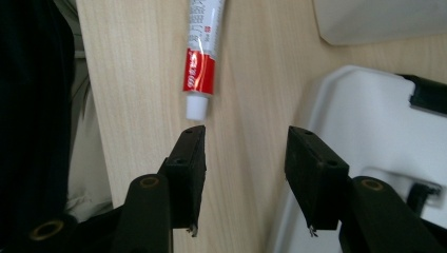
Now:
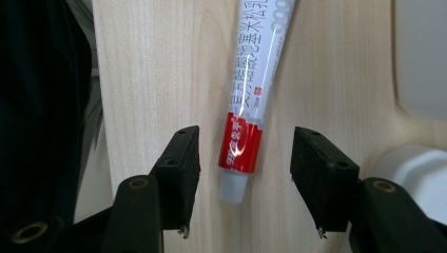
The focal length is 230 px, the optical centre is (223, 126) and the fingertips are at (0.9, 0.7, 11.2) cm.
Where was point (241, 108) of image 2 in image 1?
[196, 43]
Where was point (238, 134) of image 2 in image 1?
[195, 63]
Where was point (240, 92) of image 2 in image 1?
[194, 31]
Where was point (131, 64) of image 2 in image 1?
[108, 23]
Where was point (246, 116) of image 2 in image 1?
[200, 49]
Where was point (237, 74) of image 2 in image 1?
[191, 19]
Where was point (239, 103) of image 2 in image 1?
[194, 40]
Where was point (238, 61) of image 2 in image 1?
[191, 9]
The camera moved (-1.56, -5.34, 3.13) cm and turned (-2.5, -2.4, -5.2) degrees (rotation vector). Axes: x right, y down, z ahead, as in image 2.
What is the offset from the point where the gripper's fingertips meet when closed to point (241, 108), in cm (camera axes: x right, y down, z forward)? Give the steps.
In image 1: (196, 43)
Lens distortion: small
With the camera's turn undone = (196, 43) rotated by (2.5, 2.4, 5.2) degrees = (214, 30)
Disparity in y = 30 - 108 = -78 px
Pixels from centre = 30 - 126 = -96 px
Depth = (focal length * move down - pixels from centre * move ahead) / disparity = (230 * (-5.34) - (-96) * 3.13) / (-78) = (-1228.2 - (-300.48)) / (-78) = -927.72 / (-78) = 11.9 cm
Right of the camera = (x - centre x) * depth / focal length = (241 - 223) * 11.9 / 230 = 0.9 cm
Down from the camera = (y - centre y) * depth / focal length = (108 - 126) * 11.9 / 230 = -0.9 cm
From the fingertips = (right, down, depth) - fingertips = (0.9, -0.9, 11.9) - (0.9, 0.7, 11.2) = (0.0, -1.6, 0.7) cm
Between the fingers? maybe
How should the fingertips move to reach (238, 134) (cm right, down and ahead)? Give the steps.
In image 1: (195, 63)
Lens distortion: small
With the camera's turn undone = (195, 63) rotated by (2.5, 2.4, 5.2) degrees = (211, 50)
Disparity in y = 50 - 134 = -84 px
Pixels from centre = 50 - 126 = -76 px
Depth = (focal length * move down - pixels from centre * move ahead) / disparity = (230 * (-5.34) - (-76) * 3.13) / (-84) = (-1228.2 - (-237.88)) / (-84) = -990.32 / (-84) = 11.8 cm
Right of the camera = (x - centre x) * depth / focal length = (238 - 223) * 11.8 / 230 = 0.8 cm
Down from the camera = (y - centre y) * depth / focal length = (134 - 126) * 11.8 / 230 = 0.4 cm
From the fingertips = (right, down, depth) - fingertips = (0.8, 0.4, 11.8) - (0.9, 0.7, 11.2) = (-0.1, -0.3, 0.6) cm
Between the fingers? maybe
